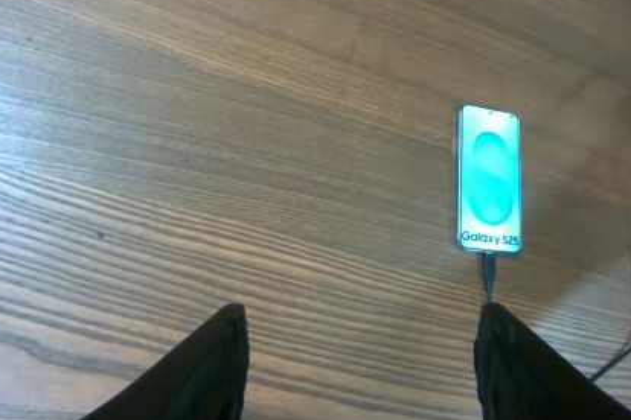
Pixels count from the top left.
approx. length of the phone at x=490, y=128 - 5.7 inches
depth reading for the phone at x=490, y=128 - 19.7 inches
